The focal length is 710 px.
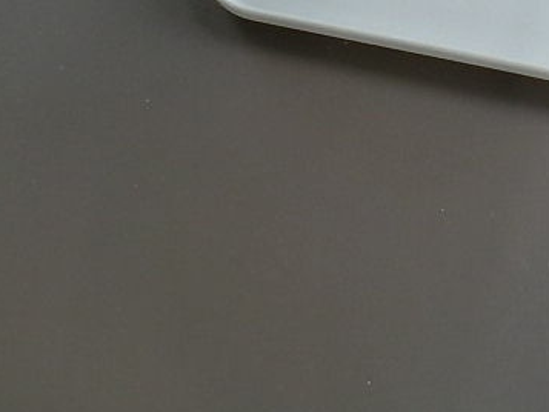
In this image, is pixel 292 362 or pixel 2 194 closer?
pixel 292 362

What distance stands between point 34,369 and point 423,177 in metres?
0.176

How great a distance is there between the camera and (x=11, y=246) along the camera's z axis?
0.308 m

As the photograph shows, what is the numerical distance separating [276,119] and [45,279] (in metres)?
0.118

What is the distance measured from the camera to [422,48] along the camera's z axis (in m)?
0.299

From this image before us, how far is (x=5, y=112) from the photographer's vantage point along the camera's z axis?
1.077 feet

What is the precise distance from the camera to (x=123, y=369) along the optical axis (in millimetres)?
285

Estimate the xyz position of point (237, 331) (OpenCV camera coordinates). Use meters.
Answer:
(-0.015, 0.050, 0.282)

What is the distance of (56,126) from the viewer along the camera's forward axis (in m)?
0.322

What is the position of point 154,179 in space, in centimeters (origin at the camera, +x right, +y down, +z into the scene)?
(-5.1, -1.1, 30.8)

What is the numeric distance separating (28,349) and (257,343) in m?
0.095

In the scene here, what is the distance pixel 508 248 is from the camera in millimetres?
276

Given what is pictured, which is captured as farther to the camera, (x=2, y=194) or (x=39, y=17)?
(x=39, y=17)

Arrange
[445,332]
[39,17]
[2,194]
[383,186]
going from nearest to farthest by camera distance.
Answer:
1. [445,332]
2. [383,186]
3. [2,194]
4. [39,17]

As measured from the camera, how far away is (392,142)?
0.972ft

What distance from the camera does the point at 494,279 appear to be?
273 mm

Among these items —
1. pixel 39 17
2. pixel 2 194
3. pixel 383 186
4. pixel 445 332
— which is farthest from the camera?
pixel 39 17

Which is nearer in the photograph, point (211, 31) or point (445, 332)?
point (445, 332)

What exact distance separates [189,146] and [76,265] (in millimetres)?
69

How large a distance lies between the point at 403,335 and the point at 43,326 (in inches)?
5.77

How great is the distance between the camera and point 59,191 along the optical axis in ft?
1.025

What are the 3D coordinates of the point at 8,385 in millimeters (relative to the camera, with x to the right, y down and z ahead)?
(-107, 72, 290)

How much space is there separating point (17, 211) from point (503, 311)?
0.207m
